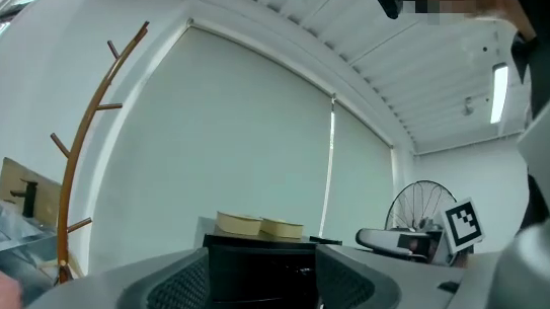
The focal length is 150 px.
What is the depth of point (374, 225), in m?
1.762
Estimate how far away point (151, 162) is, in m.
0.782
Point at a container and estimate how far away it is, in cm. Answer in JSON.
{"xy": [240, 223], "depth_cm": 37.3}
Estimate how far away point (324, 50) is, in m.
1.336
